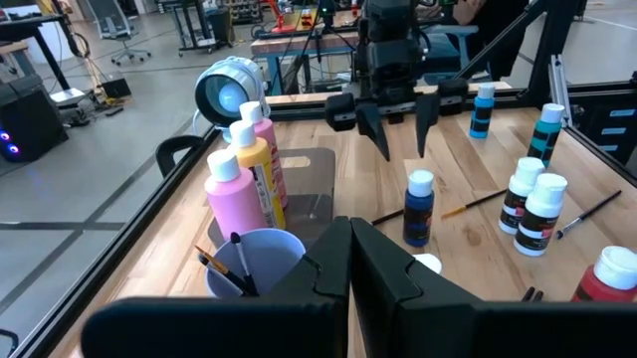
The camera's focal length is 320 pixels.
Question: Suppose the image is rotated 180 degrees. Which of the white cap located at (615,265) or the small blue bottle located at (419,195) would end up nearer the top edge? Format: JSON
Answer: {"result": "the white cap"}

Question: Asked which side of the white cap located at (615,265) the yellow bottle located at (251,148) is on, which answer would be a lie, left or right? Format: JSON
Answer: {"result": "right"}

Question: Which way should the small blue bottle located at (419,195) slide to get farther from the centre of the photo, right or left? Format: JSON
Answer: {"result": "right"}

Question: If you crop this photo a little at a time from the top edge, which of the yellow bottle located at (251,148) or the white cap located at (615,265) gets cut off first? Format: JSON
Answer: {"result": "the yellow bottle"}

Question: Suppose someone insists the white cap located at (615,265) is not closer to the camera than the small blue bottle located at (419,195). Are they right or wrong? Format: JSON
Answer: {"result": "wrong"}

Question: If an outpainting tool extended the scene outward past the yellow bottle located at (251,148), away from the small blue bottle located at (419,195), which border would grow, right or left? Format: JSON
Answer: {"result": "left"}

